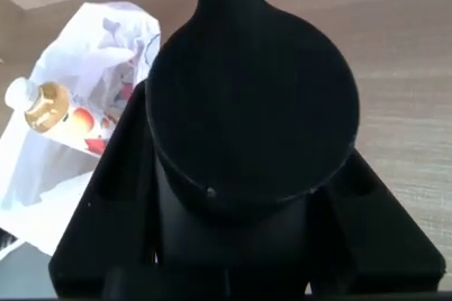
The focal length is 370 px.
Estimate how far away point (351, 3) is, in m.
0.456
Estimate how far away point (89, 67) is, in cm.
52.9
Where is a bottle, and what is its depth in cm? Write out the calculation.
Pixel: (63, 117)
Endpoints: (46, 135), (70, 94)
Span in pixels = √((70 - 46)² + (135 - 94)²) = 48 px
True span ≈ 6.2 cm
Depth = focal length × true span / span in pixels = 370 × 6.2 / 48 = 47.8 cm
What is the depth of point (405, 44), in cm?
40.2
